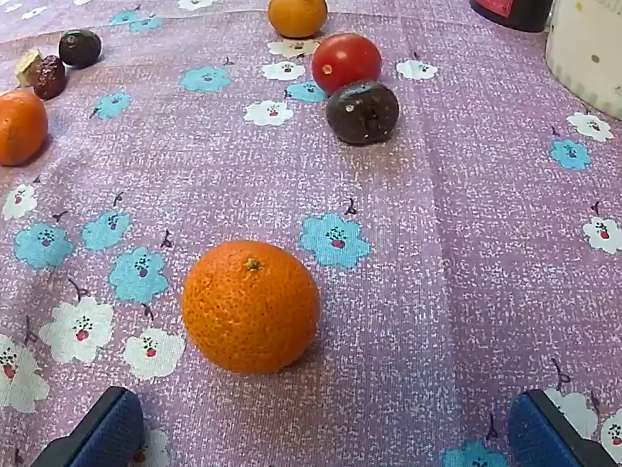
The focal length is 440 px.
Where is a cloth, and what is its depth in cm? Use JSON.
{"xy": [468, 233], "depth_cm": 14.3}
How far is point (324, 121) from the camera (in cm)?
17.4
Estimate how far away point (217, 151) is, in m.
0.16
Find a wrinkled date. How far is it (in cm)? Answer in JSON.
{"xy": [49, 77], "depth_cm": 18.5}
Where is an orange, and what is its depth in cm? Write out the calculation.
Position in the image: (251, 306)
Edges: (181, 307), (320, 307)
Size in the image = 320 - 181 = 139 px
Physical size: about 3.4 cm
Depth = focal length * physical size / size in the image = 440 * 3.4 / 139 = 10.8 cm
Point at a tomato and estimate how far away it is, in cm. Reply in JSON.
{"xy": [345, 62], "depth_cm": 16.3}
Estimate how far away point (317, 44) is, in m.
0.21
